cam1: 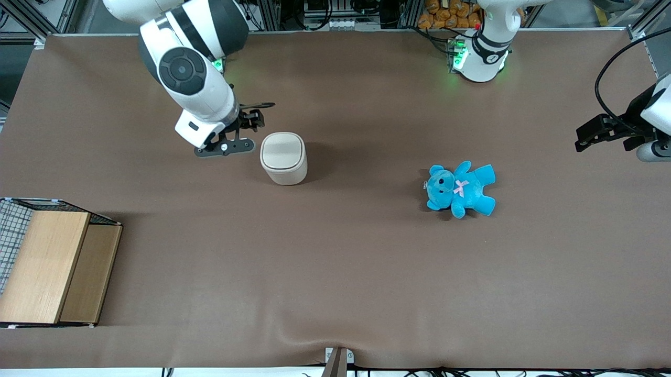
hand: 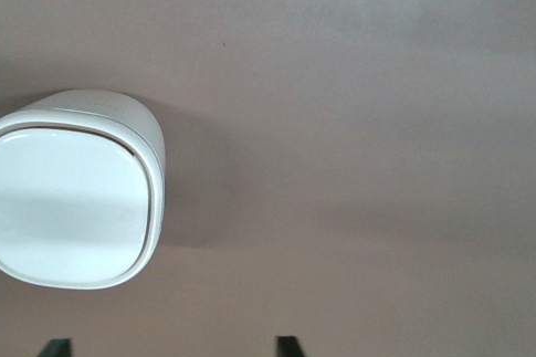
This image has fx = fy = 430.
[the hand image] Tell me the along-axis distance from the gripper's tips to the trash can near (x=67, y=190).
Approx. 0.134 m

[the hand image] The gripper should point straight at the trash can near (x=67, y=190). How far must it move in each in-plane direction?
Left: 0.082 m / up: 0.039 m

